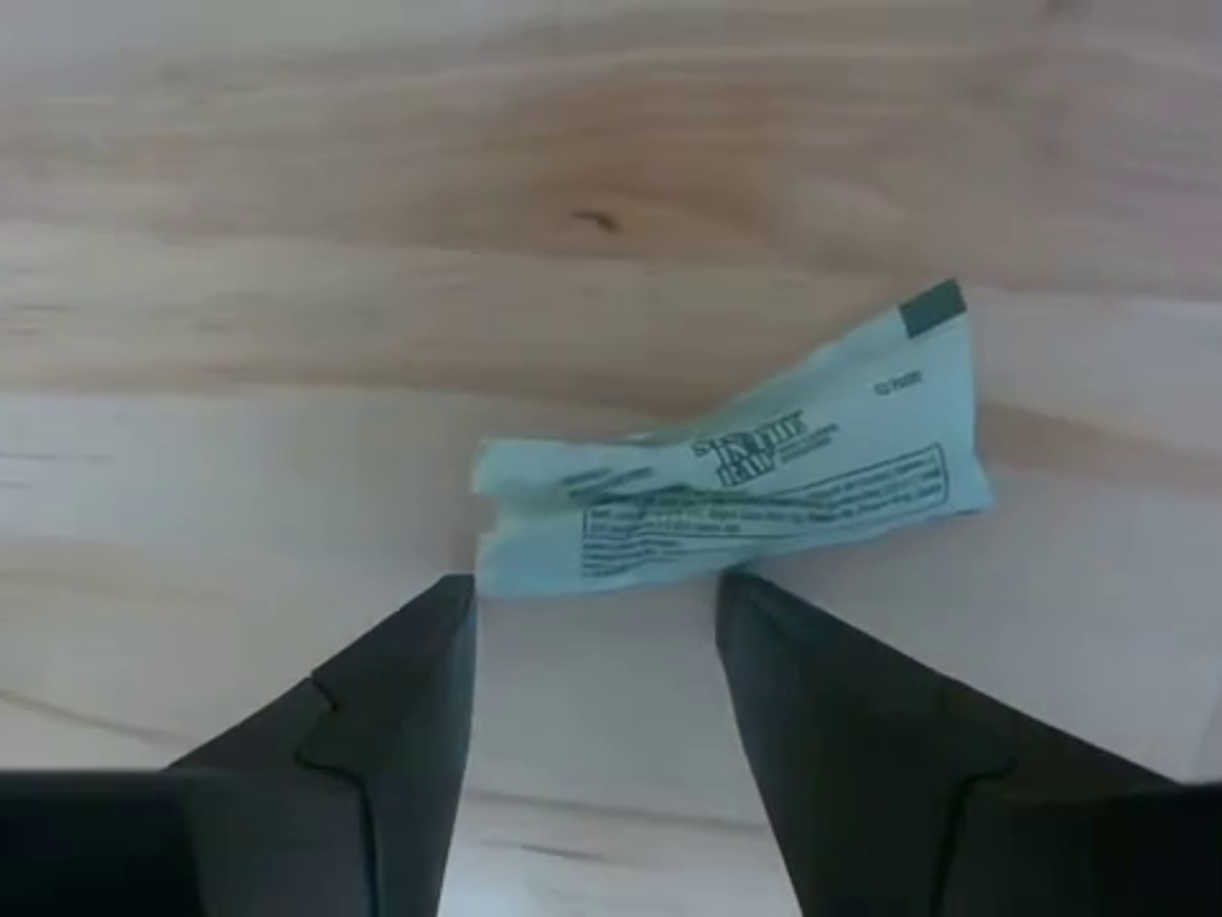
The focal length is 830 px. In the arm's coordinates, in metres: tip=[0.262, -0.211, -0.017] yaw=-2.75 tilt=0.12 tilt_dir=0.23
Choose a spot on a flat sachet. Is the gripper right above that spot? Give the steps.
Flat sachet: pixel (739, 485)
Going straight down, the gripper lands at: (602, 604)
Offset right in the image ≈ 0.015 m
Offset up in the image ≈ 0.021 m
Image right, in the arm's axes = (cos(yaw), sin(yaw)) = (cos(-2.75), sin(-2.75)) = (-0.924, -0.382)
Image up, in the arm's axes = (-sin(yaw), cos(yaw)) = (0.382, -0.924)
Move = offset right · image right + offset up · image up = 0.015 · (-0.924, -0.382) + 0.021 · (0.382, -0.924) = (-0.006, -0.025) m
Goal = tip + move = (0.262, -0.211) + (-0.006, -0.025) = (0.256, -0.236) m
Length of the move = √((-0.006)² + (-0.025)²) = 0.026 m
Lined up (within 0.02 m)? 0.026 ≥ 0.02, so no
